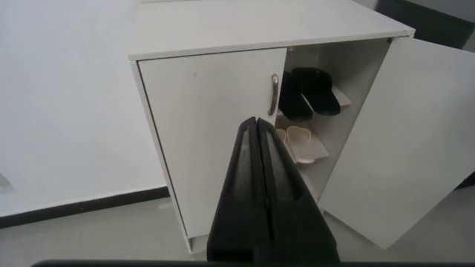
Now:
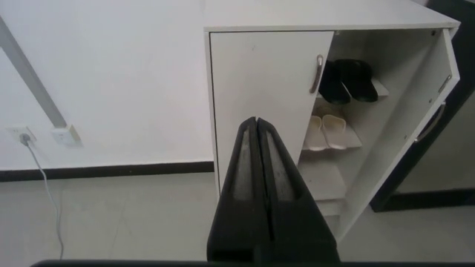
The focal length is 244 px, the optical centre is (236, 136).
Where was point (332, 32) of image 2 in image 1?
[284, 48]
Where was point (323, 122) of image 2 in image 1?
[288, 134]
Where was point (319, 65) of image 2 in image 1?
[275, 83]
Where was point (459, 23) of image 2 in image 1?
[414, 30]
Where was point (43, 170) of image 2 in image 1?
out of view
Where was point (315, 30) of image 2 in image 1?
[265, 48]
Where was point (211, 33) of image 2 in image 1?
[138, 61]
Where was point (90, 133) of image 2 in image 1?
[23, 174]
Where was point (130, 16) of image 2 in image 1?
[48, 37]
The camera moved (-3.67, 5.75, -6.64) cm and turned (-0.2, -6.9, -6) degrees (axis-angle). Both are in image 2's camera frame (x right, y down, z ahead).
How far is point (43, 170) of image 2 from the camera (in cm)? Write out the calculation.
Match in image 1: out of view, so can't triangulate
Depth ≈ 94.6 cm
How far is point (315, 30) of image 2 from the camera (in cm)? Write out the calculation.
Match in image 1: (265, 48)
Lens distortion: small
With the camera's turn undone = (265, 48) rotated by (0.2, 6.9, 6) degrees = (305, 50)
Shift in y = 50 − 30 = 20 px
Pixels from centre = 50 − 136 = -86 px
Depth = (focal length × move down − pixels from centre × move ahead) ÷ shift = (244 × 5.75 − (-86) × (-6.64)) ÷ 20 = (1403 − 571.04) ÷ 20 = 831.96 ÷ 20 = 41.6 cm
